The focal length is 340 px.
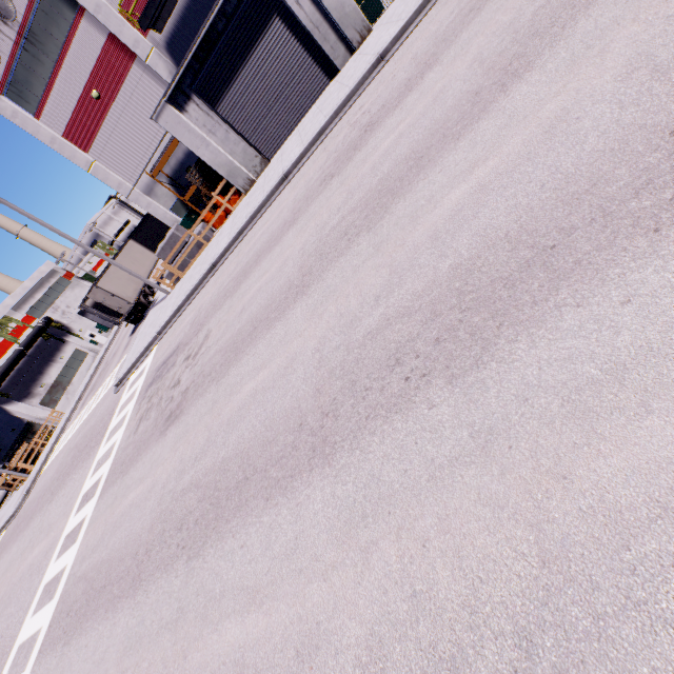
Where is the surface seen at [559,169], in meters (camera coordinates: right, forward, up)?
(2.43, 3.67, 1.83)

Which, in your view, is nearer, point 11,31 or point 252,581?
point 252,581

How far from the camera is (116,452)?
12.0 meters

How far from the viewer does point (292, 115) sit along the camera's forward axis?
52.3 ft

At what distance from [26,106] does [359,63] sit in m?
21.2

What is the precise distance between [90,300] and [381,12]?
1030 inches

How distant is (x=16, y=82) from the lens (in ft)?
64.0

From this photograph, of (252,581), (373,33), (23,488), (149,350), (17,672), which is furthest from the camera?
(23,488)

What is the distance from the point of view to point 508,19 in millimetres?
6270

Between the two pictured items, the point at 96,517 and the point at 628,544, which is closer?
the point at 628,544

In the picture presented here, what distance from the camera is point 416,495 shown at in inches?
120

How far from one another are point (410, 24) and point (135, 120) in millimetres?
18805

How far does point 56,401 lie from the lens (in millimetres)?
37000

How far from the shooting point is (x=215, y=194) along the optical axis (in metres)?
17.2

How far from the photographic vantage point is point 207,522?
17.6 ft

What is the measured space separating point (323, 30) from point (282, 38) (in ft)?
5.75

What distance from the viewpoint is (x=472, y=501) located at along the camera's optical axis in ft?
8.81

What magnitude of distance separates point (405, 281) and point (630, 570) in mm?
3538

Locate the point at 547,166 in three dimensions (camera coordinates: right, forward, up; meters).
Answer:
(2.38, 3.82, 1.93)

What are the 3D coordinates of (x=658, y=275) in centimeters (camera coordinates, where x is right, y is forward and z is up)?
(239, 251, 46)

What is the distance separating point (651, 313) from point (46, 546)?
18.8m

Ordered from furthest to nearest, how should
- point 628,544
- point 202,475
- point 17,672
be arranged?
1. point 17,672
2. point 202,475
3. point 628,544

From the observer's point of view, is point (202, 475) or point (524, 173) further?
point (202, 475)
